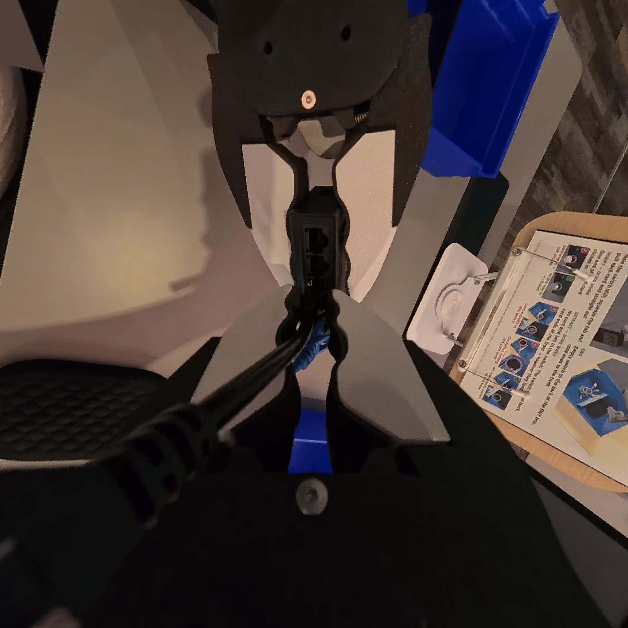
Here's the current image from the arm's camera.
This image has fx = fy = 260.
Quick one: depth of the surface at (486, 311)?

415 millimeters

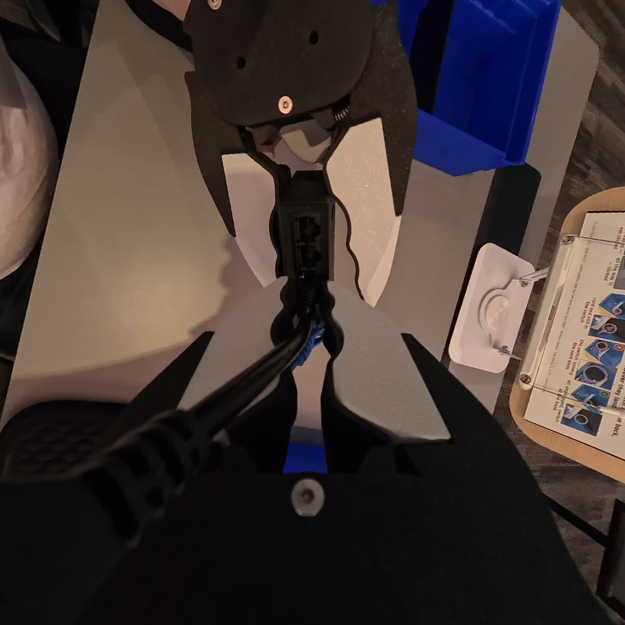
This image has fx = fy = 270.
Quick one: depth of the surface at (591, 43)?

519 millimeters

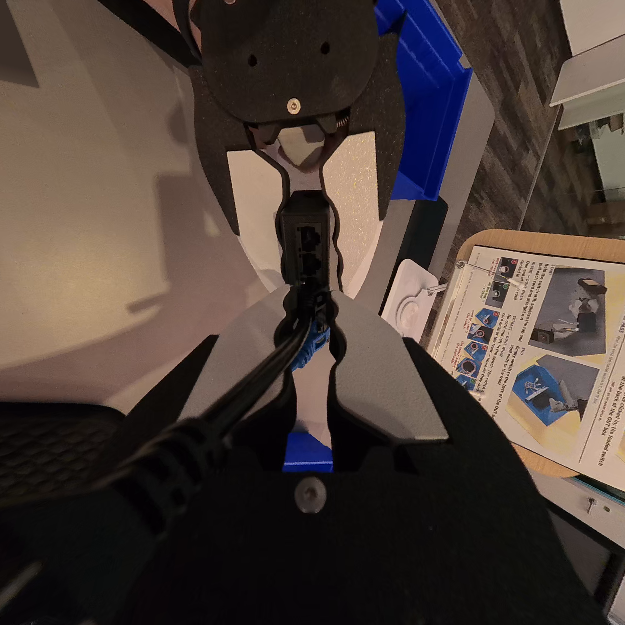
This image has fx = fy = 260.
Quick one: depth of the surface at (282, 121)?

120 millimeters

